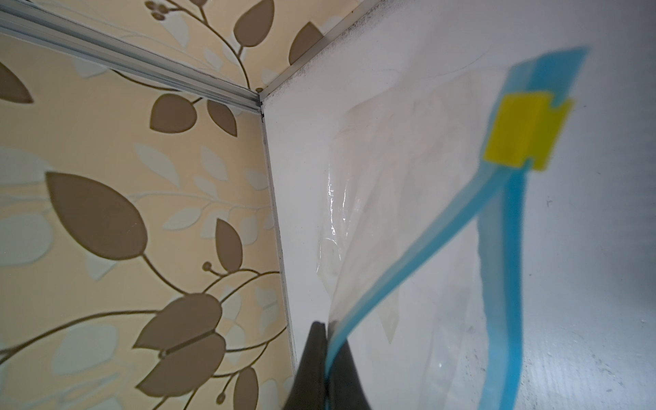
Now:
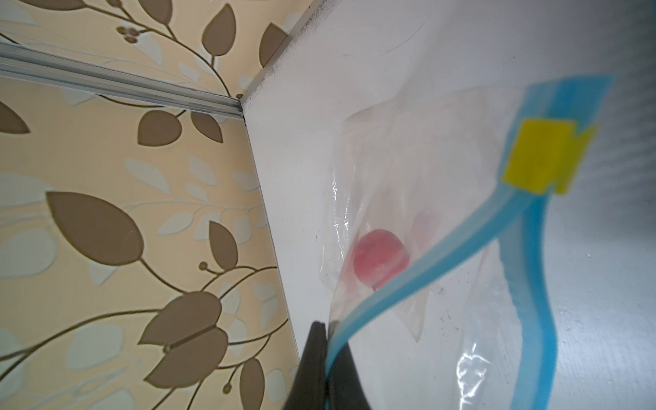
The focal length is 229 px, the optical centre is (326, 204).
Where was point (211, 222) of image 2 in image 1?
[219, 220]
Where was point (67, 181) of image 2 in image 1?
[71, 162]
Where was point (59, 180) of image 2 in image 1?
[62, 160]
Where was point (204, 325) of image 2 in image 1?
[202, 329]
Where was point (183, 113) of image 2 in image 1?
[200, 100]
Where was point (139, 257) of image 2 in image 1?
[142, 253]
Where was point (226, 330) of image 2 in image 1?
[224, 336]
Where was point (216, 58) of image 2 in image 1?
[245, 49]
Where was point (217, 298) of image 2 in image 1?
[218, 302]
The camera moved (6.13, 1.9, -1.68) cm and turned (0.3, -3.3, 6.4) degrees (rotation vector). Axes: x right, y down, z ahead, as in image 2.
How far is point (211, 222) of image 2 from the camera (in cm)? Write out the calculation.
Same point in image 1: (219, 220)
Lens distortion: small
With the camera's turn undone = (219, 220) rotated by (-0.3, 3.3, -6.4) degrees = (237, 232)
Disparity in x = 237 − 211 = 26 px
Pixels from centre = 237 − 326 = -89 px
Depth = (focal length × move right − pixels from centre × move ahead) / disparity = (229 × 6.13 − (-89) × (-1.68)) / 26 = (1403.77 − 149.52) / 26 = 1254.25 / 26 = 48.2 cm
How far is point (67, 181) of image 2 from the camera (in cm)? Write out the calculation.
Same point in image 1: (71, 162)
Lens distortion: small
With the camera's turn undone = (71, 162) rotated by (-0.3, 3.3, -6.4) degrees = (96, 192)
Disparity in x = 96 − 67 = 29 px
Pixels from centre = 96 − 326 = -230 px
Depth = (focal length × move right − pixels from centre × move ahead) / disparity = (229 × 6.13 − (-230) × (-1.68)) / 29 = (1403.77 − 386.4) / 29 = 1017.37 / 29 = 35.1 cm
